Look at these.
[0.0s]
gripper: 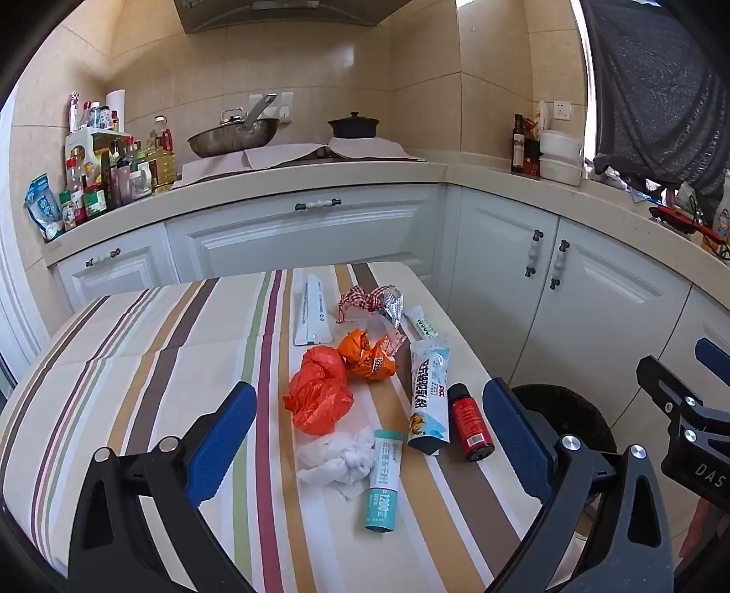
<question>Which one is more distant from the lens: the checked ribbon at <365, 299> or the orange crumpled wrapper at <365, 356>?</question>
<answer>The checked ribbon is farther.</answer>
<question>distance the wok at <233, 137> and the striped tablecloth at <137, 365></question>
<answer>approx 26.7 inches</answer>
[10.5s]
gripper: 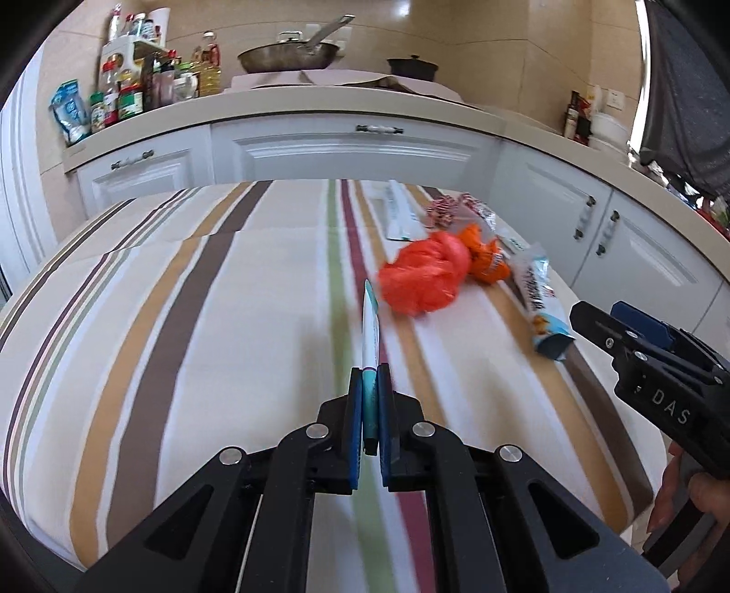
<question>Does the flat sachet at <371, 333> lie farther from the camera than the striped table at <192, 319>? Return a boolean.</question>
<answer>false</answer>
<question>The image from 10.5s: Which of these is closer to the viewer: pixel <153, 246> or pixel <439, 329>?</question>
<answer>Looks like pixel <439, 329>.</answer>
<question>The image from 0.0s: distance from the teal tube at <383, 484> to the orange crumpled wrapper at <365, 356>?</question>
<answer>The distance is about 4.4 inches.</answer>
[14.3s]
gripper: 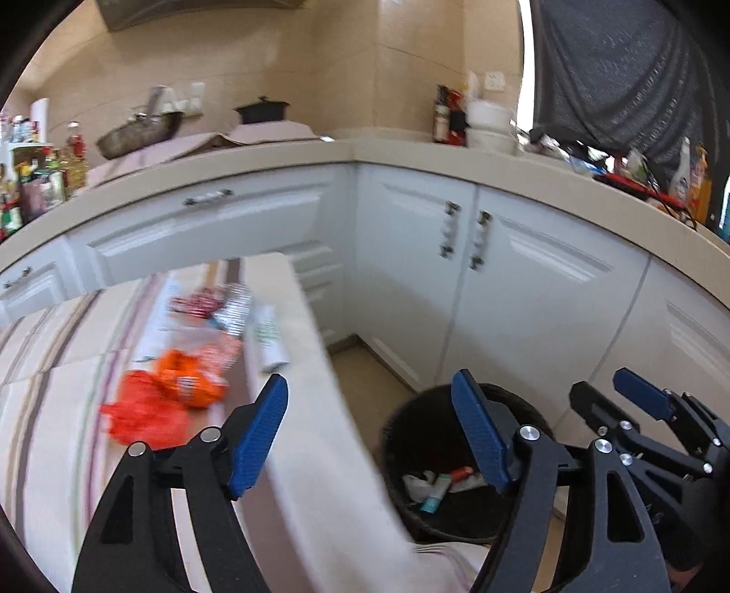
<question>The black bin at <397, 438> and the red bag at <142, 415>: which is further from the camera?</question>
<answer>The black bin, I'd say.</answer>
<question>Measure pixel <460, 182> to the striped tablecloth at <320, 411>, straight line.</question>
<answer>Just about 19.1 inches.</answer>
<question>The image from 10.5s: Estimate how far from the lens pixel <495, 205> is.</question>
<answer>Maybe 31.7 inches.</answer>
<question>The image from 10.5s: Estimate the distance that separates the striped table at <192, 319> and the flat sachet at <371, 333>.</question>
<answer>About 5.1 inches, straight-line.</answer>
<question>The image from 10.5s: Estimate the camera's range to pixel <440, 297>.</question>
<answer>Its depth is about 7.0 inches.</answer>
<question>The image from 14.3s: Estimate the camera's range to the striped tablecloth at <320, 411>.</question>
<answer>It's 7.5 inches away.</answer>
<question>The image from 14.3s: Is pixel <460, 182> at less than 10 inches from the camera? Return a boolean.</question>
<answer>false</answer>
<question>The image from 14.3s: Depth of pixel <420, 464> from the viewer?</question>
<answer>Pixel <420, 464> sits about 16.7 inches away.</answer>
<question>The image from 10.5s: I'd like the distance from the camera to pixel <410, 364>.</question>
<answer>Depth: 6.3 inches.</answer>
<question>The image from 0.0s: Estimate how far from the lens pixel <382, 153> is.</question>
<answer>It's 30.1 inches away.</answer>
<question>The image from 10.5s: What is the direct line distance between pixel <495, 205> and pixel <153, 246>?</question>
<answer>Best guess: 35.5 inches.</answer>
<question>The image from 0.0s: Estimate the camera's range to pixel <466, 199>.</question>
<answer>Its depth is about 29.3 inches.</answer>
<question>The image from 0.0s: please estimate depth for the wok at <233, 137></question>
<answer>That's 24.8 inches.</answer>
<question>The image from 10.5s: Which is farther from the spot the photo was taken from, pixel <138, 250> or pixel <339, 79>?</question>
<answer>Pixel <339, 79> is more distant.</answer>
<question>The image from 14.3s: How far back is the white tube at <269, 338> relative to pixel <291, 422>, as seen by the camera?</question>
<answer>I'd say 2.3 inches.</answer>
